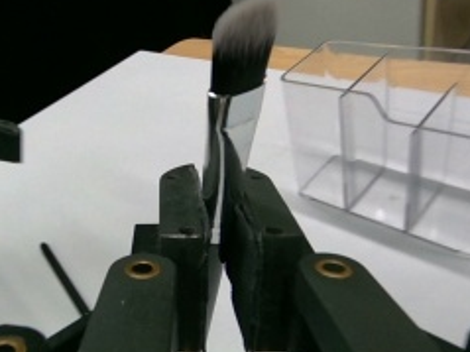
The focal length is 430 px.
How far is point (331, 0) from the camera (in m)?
1.511
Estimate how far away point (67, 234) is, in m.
0.371
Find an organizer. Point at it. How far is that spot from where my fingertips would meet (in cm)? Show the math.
Where the fingertips would meet: pixel (207, 199), depth ~ 11.2 cm
Organizer: pixel (445, 113), depth ~ 26.2 cm
Forward = object depth - fingertip depth = 26.2 - 11.2 = 15.0 cm
Right of the fingertips ~ 15.8 cm
Down from the fingertips ~ -4.5 cm
Distance = sqrt(forward**2 + right**2 + down**2) = sqrt(15.0**2 + 15.8**2 + (-4.5)**2) = 22.2 cm
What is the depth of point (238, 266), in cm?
8.7
